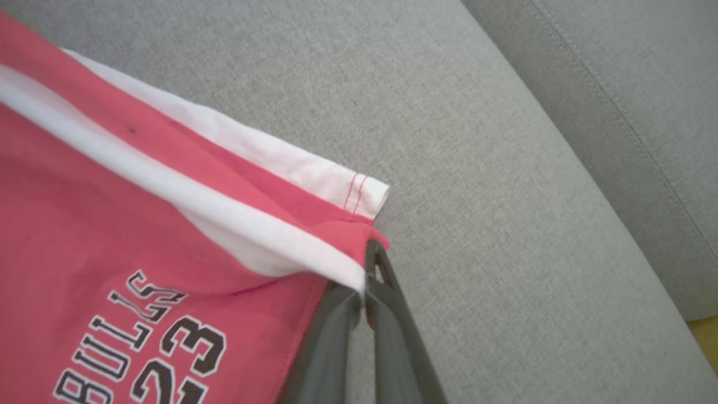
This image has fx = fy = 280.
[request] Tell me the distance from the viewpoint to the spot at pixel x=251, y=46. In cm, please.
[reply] 15.2 centimeters or so.
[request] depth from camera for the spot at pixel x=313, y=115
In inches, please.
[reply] Roughly 5.9 inches from the viewpoint.
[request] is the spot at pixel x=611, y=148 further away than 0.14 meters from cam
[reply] yes
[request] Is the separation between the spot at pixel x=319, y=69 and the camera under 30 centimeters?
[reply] yes
